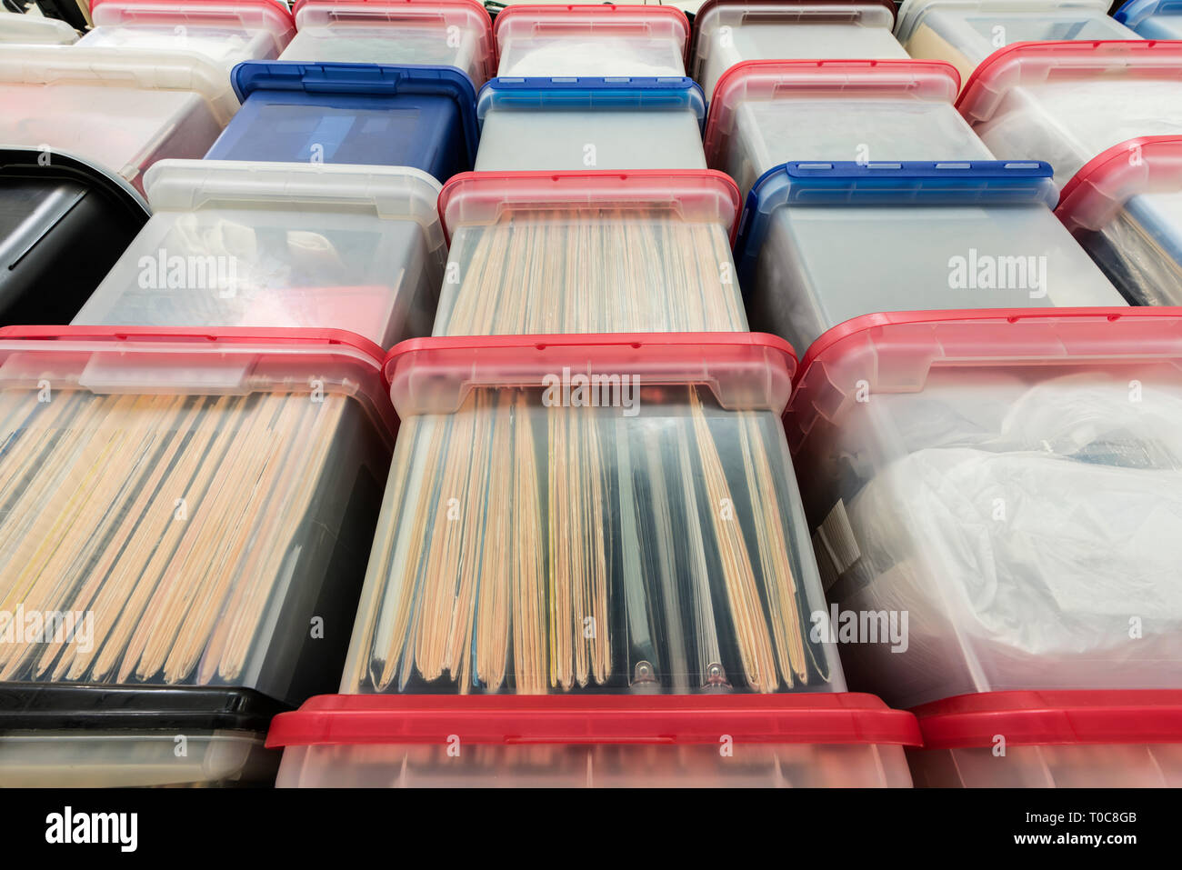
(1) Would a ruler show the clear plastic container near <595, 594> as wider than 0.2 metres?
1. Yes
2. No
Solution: 1. Yes
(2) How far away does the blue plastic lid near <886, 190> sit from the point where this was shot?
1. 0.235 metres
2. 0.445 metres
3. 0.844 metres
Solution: 3. 0.844 metres
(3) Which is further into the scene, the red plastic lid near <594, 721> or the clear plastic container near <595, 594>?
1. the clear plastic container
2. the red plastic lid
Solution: 1. the clear plastic container
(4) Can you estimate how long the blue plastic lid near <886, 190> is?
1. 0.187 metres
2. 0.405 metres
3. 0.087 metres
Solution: 2. 0.405 metres
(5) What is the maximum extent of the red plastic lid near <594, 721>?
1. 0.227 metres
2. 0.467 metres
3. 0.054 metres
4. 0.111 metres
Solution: 2. 0.467 metres
